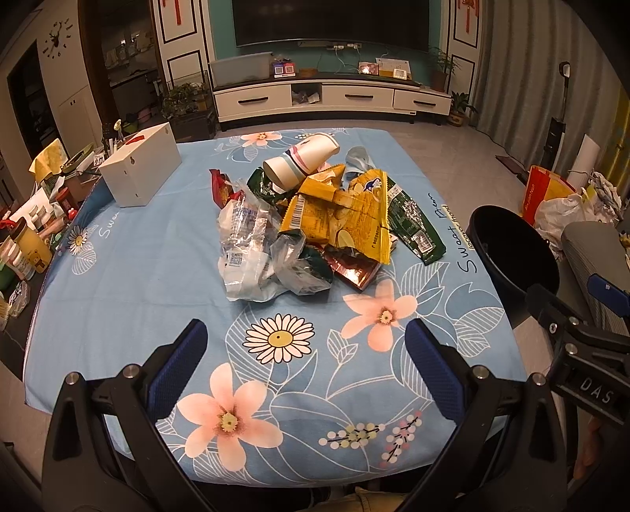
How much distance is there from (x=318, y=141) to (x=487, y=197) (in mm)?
1342

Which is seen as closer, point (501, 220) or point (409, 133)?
point (501, 220)

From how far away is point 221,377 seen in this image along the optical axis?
21.8 cm

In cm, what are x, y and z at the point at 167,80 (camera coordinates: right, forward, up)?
(-124.5, 151.0, 157.4)

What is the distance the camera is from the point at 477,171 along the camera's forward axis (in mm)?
1289

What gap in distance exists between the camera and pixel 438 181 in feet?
3.88

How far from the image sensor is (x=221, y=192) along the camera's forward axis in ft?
1.00

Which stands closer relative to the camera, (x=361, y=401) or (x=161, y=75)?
(x=361, y=401)

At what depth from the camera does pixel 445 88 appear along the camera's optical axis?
5.436 ft

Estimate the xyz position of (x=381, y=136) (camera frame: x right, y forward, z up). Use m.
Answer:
(0.203, 0.570, 0.311)

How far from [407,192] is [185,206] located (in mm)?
412

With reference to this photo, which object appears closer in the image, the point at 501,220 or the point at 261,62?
the point at 501,220

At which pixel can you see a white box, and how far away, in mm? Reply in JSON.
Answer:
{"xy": [137, 169], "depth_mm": 382}

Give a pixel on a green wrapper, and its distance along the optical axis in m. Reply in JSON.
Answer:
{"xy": [410, 218], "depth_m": 0.314}

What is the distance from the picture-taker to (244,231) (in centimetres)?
27.7

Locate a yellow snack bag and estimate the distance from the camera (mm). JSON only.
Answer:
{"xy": [345, 214], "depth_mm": 237}

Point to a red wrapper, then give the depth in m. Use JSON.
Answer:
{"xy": [354, 269], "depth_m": 0.274}

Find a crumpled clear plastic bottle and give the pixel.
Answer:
[246, 244]

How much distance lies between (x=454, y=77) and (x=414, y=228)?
252.6cm

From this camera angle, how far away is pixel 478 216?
1.195ft

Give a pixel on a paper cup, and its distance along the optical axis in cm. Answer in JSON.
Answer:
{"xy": [301, 160], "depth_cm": 28.4}

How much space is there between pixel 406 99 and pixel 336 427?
220.5cm

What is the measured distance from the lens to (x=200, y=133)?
1537 millimetres
